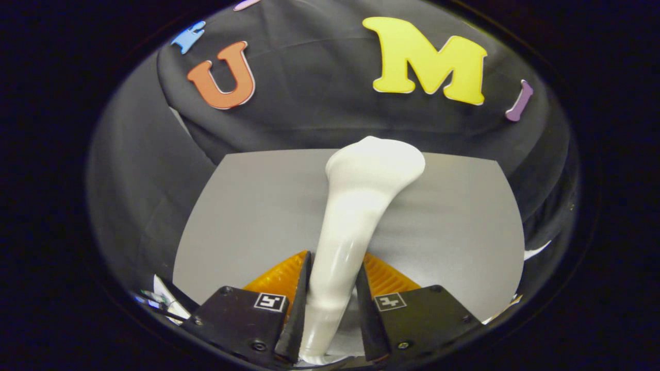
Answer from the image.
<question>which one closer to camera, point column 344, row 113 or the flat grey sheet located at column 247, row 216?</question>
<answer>the flat grey sheet located at column 247, row 216</answer>
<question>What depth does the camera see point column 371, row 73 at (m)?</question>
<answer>roughly 0.340 m</answer>
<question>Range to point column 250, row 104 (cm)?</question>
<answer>roughly 48.2 cm</answer>
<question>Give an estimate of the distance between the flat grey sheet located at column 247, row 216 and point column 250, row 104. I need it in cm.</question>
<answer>roughly 54.0 cm</answer>
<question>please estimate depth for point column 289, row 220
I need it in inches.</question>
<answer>roughly 6.6 in</answer>
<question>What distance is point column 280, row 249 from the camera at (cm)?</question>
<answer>roughly 14.6 cm</answer>
